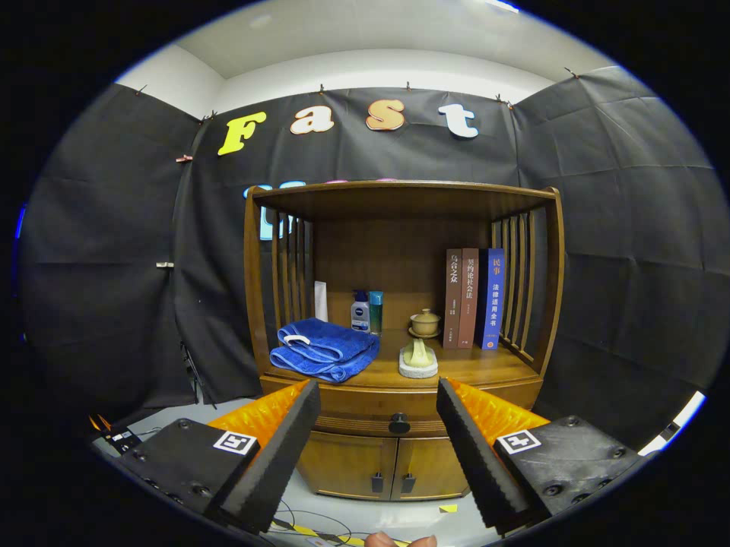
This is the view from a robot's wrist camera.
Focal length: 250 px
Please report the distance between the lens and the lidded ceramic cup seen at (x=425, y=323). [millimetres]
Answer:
601 mm.
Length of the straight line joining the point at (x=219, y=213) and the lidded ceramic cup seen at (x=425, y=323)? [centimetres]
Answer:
114 cm.
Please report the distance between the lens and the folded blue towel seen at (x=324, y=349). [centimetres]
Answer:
44 cm.
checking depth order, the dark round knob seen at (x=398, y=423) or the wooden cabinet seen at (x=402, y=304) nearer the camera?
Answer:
The dark round knob.
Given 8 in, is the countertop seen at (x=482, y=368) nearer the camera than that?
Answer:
No.
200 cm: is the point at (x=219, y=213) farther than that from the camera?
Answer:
No.
